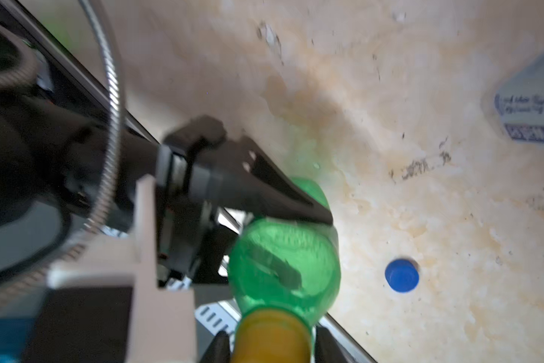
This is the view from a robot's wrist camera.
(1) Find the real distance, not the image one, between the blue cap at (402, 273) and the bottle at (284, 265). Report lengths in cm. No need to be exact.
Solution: 20
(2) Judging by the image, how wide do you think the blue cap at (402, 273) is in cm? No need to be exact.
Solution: 3
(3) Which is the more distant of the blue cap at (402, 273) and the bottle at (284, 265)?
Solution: blue cap
